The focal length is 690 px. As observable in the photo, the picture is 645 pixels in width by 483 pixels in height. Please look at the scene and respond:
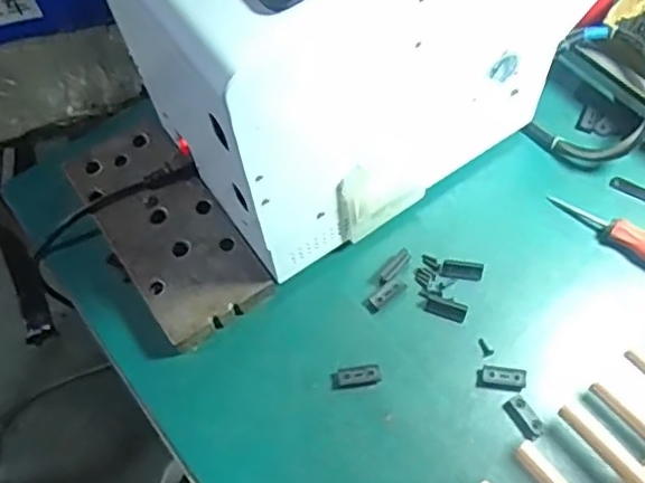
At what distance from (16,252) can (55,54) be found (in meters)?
0.707

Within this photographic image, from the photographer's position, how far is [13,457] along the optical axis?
1.423m

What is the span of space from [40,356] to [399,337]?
45.91 inches

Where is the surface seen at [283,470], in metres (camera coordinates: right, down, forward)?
(-0.031, 0.183, 0.551)

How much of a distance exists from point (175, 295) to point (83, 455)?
96.5 centimetres

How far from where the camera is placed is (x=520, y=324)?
596 millimetres

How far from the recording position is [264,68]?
0.394 metres

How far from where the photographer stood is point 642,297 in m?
0.604

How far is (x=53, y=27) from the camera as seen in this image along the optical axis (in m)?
1.076

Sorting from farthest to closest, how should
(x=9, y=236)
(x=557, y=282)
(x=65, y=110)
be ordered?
(x=9, y=236) > (x=65, y=110) > (x=557, y=282)

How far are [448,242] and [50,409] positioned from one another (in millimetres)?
1135

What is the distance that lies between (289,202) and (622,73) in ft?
1.216

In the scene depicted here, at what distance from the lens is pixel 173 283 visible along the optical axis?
1.994 ft

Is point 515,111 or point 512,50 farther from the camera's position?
point 515,111

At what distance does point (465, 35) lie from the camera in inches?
19.18

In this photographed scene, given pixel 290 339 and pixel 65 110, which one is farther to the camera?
pixel 65 110

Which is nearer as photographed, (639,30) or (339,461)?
(339,461)

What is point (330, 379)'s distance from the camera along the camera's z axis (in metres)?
0.583

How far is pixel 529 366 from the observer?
0.576 metres

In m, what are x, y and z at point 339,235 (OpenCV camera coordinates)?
(0.015, -0.005, 0.606)

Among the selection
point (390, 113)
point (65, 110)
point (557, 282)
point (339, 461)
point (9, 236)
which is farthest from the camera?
point (9, 236)

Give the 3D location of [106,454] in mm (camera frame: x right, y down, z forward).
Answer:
(-436, 431, 1392)

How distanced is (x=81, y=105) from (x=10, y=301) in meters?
0.744
